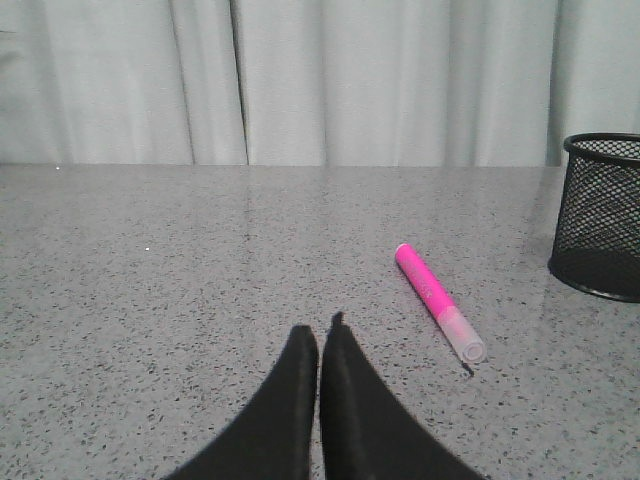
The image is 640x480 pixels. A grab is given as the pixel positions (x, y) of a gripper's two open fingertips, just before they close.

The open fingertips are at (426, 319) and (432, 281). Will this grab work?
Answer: No

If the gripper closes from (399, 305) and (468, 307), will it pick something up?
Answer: Yes

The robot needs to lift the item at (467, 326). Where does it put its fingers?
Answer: [[403, 301], [456, 296]]

